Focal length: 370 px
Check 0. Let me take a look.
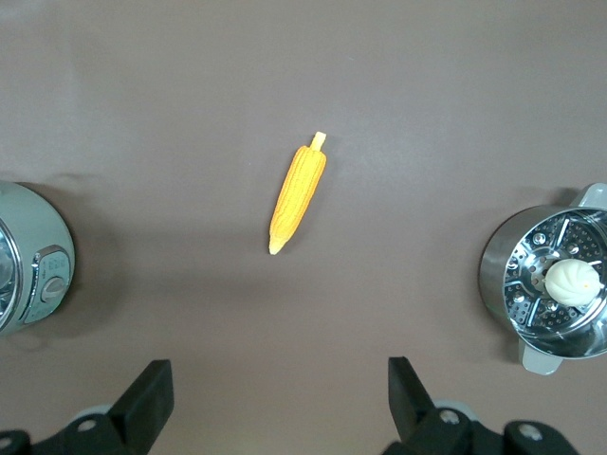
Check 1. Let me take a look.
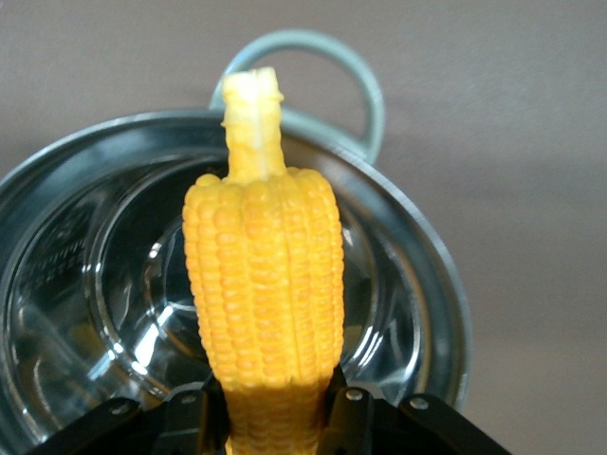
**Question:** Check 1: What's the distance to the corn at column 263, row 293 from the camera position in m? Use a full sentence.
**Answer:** The distance from the camera to the corn at column 263, row 293 is 0.111 m.

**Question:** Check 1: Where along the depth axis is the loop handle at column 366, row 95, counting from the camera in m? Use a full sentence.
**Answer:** The range from the camera to the loop handle at column 366, row 95 is 0.264 m.

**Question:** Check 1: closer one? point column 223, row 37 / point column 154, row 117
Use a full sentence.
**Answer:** Between point column 223, row 37 and point column 154, row 117, the one that comes first in depth is point column 154, row 117.

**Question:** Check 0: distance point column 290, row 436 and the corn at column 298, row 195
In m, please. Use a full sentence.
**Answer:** Point column 290, row 436 and the corn at column 298, row 195 are 0.443 m apart.

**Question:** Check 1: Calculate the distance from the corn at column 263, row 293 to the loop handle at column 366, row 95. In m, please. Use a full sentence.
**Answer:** Between the corn at column 263, row 293 and the loop handle at column 366, row 95, the distance is 0.201 m.

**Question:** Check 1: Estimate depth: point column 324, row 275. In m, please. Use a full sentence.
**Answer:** From where the picture was taken, point column 324, row 275 is about 0.117 m away.

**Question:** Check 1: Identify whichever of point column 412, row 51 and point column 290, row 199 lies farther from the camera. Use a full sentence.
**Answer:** Given point column 412, row 51 and point column 290, row 199, the farther one from the lens is point column 412, row 51.

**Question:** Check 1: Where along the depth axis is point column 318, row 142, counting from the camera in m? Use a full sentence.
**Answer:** The estimated depth of point column 318, row 142 from the camera is 0.141 m.

